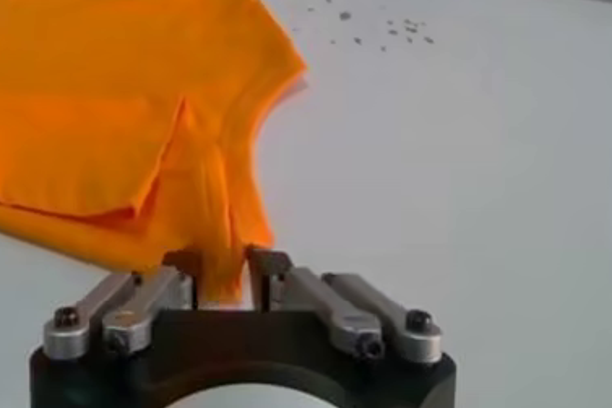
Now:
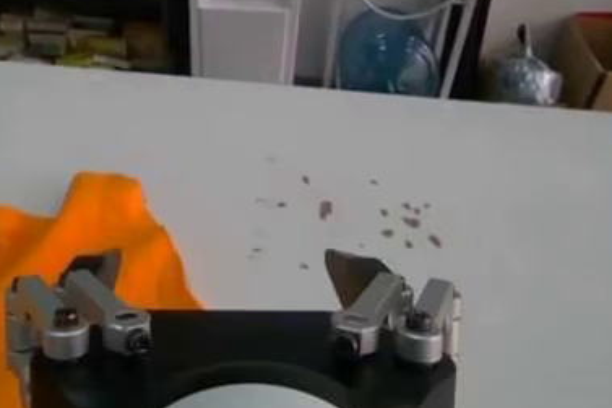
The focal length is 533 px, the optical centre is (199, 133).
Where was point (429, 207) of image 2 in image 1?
[425, 25]
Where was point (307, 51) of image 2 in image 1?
hidden
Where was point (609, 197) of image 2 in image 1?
[560, 36]
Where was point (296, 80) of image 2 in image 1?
hidden
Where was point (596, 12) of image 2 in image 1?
hidden
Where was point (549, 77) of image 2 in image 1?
hidden
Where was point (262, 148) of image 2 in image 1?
out of view
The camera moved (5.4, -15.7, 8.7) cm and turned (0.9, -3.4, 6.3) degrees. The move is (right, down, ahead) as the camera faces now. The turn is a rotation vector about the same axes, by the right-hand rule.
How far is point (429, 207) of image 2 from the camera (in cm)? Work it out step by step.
In image 1: (425, 25)
Lens distortion: small
With the camera's turn undone = (425, 25) rotated by (-0.9, 3.4, -6.3) degrees = (449, 4)
Disparity in y = 4 - 207 = -203 px
Pixels from centre = 4 - 133 = -129 px
Depth = (focal length * move down - pixels from centre * move ahead) / disparity = (533 * (-15.7) - (-129) * 8.7) / (-203) = (-8368.1 - (-1122.3)) / (-203) = -7245.8 / (-203) = 35.7 cm
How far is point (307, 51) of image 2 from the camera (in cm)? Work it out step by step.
In image 1: hidden, so can't triangulate
Depth by eye: about 186.4 cm
